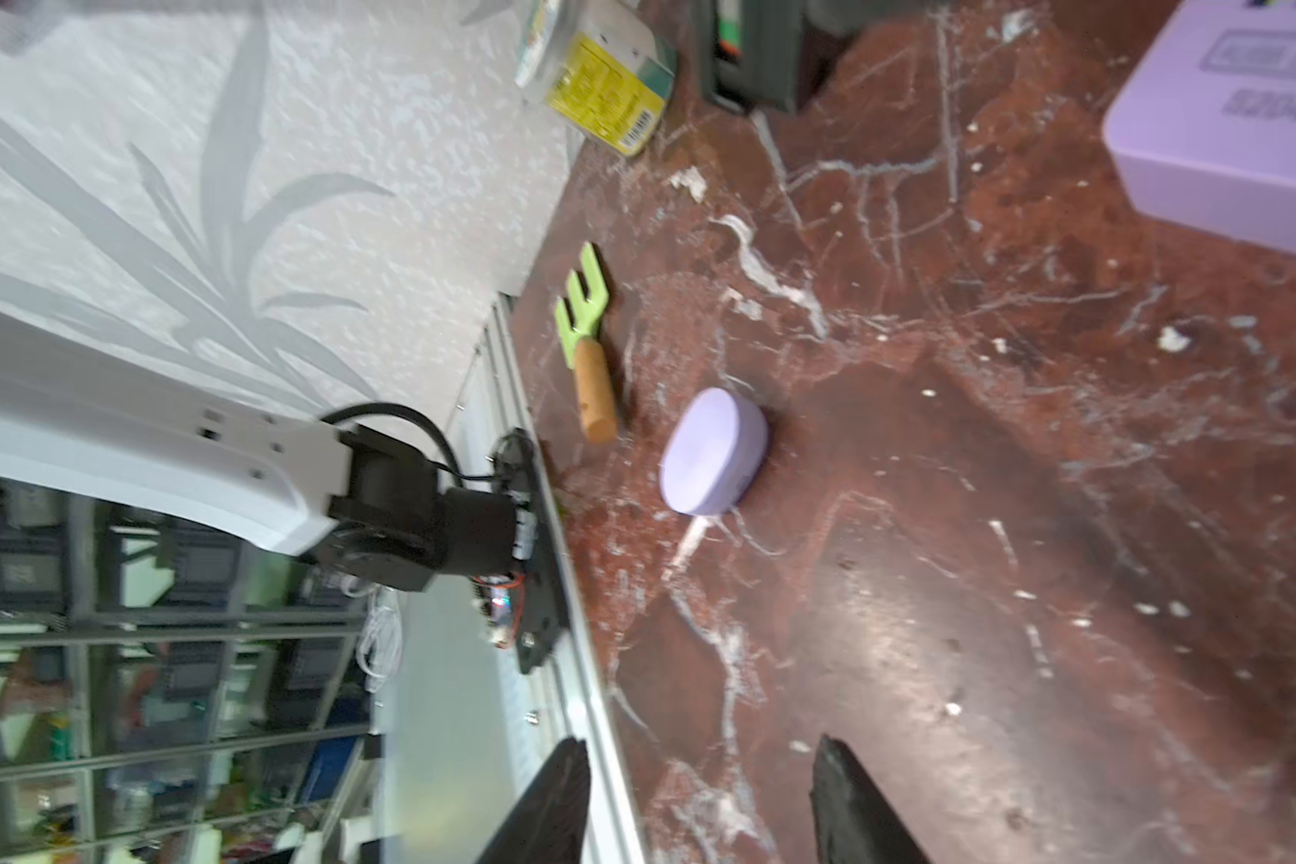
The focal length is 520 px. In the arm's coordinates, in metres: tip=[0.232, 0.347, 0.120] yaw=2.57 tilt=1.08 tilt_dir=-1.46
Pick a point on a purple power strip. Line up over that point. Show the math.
Purple power strip: pixel (1278, 117)
Spot straight below the gripper: (960, 709)
Offset right in the picture ≈ 0.094 m
Offset up in the picture ≈ 0.119 m
Picture right, in the arm's axes = (cos(yaw), sin(yaw)) = (cos(2.57), sin(2.57)) = (-0.841, 0.541)
Picture up, in the arm's axes = (-sin(yaw), cos(yaw)) = (-0.541, -0.841)
Move = offset right · picture right + offset up · picture up = 0.094 · (-0.841, 0.541) + 0.119 · (-0.541, -0.841) = (-0.143, -0.049) m
New position = tip + move = (0.232, 0.347) + (-0.143, -0.049) = (0.089, 0.298) m
Distance to move = √((-0.143)² + (-0.049)²) = 0.151 m
Already lined up (within 0.02 m)? 0.151 ≥ 0.02, so no
